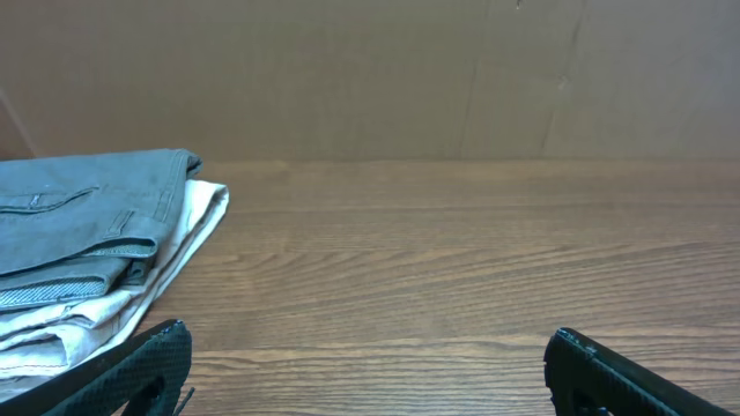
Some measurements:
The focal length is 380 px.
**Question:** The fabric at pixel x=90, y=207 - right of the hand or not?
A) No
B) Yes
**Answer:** A) No

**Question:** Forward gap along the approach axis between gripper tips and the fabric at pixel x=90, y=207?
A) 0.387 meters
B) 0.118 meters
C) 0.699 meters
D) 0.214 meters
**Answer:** D) 0.214 meters

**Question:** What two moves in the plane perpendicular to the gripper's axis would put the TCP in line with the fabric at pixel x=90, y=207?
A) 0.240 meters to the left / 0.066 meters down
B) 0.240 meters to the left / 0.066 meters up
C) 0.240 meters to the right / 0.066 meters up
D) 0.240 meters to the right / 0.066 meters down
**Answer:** A) 0.240 meters to the left / 0.066 meters down

